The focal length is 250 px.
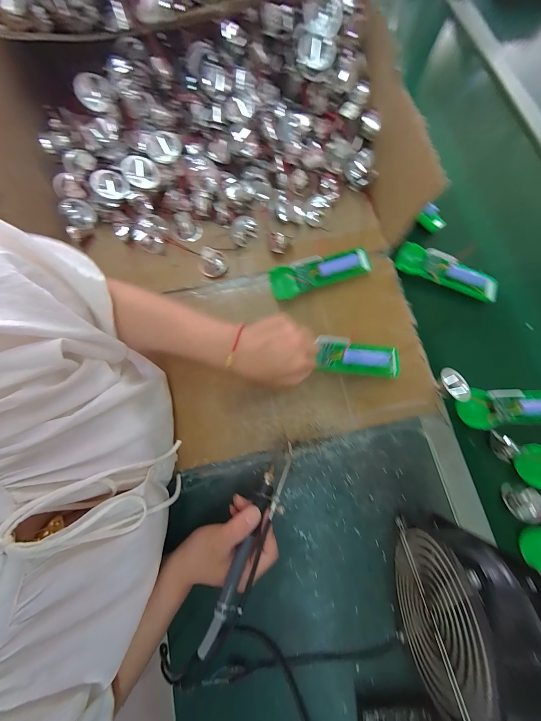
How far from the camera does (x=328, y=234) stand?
414mm

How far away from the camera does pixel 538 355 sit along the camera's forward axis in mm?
614

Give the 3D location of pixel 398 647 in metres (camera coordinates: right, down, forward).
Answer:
(0.148, 0.331, 0.288)

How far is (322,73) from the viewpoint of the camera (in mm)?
357

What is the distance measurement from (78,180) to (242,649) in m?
0.647

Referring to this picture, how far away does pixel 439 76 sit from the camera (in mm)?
845

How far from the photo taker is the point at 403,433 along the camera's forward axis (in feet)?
1.167

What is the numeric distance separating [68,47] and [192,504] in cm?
67.1

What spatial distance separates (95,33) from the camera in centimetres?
29.3

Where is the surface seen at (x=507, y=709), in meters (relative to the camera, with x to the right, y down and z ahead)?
(0.174, 0.256, 0.183)

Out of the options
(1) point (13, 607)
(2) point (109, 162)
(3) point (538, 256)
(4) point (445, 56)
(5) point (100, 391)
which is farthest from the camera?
(4) point (445, 56)

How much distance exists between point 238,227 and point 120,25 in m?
0.237

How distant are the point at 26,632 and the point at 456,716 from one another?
0.319 meters

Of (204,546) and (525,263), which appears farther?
(525,263)

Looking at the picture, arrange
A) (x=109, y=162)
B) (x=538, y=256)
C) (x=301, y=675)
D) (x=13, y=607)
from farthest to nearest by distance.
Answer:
1. (x=538, y=256)
2. (x=109, y=162)
3. (x=301, y=675)
4. (x=13, y=607)

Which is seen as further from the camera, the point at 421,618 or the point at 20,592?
the point at 421,618

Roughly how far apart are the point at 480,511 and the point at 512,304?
0.613 meters

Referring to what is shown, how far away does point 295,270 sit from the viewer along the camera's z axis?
0.381 m

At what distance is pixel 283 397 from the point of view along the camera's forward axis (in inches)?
14.48

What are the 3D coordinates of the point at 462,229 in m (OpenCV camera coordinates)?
(0.506, -0.344, 0.658)

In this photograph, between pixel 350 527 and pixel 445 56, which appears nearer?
pixel 350 527

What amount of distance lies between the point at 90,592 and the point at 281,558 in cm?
21.6

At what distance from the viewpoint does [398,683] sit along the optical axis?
27.5cm
